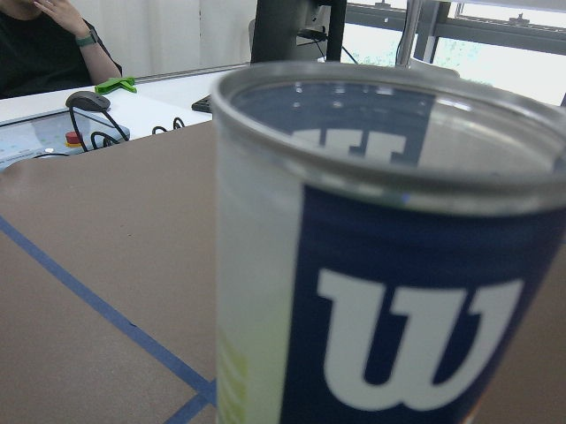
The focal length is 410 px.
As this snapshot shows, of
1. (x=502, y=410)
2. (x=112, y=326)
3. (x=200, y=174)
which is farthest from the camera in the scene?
(x=200, y=174)

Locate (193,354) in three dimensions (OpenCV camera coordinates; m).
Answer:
(-0.062, 0.098, 0.285)

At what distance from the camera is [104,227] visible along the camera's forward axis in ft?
1.35

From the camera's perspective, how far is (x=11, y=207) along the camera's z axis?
1.409ft

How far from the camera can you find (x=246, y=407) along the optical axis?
0.444 ft

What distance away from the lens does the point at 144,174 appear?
522 millimetres

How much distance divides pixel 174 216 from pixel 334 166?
0.35 metres

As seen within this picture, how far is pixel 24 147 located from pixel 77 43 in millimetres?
811

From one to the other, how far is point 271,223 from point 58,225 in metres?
0.35

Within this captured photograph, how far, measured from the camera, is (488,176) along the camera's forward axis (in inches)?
3.47

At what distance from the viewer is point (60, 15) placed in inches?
51.55

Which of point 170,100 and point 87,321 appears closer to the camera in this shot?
point 87,321

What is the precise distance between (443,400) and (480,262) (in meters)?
0.05

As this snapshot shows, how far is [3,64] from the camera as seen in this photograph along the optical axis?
50.62 inches

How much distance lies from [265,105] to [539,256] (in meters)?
0.09

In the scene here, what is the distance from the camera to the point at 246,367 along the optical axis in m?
0.12

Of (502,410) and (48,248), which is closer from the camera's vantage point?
(502,410)

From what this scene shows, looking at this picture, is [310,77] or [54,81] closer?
[310,77]

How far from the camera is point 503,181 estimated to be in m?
0.09

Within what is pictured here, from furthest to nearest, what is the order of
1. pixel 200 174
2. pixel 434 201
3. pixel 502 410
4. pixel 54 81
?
pixel 54 81 > pixel 200 174 > pixel 502 410 > pixel 434 201

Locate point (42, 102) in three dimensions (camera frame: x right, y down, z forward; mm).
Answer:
(-623, -289, 1059)

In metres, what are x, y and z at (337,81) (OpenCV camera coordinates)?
(0.014, -0.033, 0.104)

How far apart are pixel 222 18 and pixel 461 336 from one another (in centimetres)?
246.6
